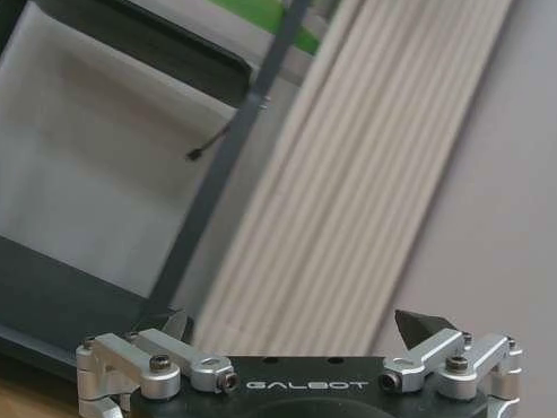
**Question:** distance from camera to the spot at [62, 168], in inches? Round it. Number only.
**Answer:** 39

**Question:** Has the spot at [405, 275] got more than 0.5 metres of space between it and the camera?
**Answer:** yes

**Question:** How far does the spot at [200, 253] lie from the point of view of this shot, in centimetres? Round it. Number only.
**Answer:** 103

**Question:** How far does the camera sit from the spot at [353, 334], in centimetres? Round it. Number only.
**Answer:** 95

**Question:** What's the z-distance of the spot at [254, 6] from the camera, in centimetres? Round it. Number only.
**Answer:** 105

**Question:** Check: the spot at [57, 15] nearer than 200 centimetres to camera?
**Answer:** yes

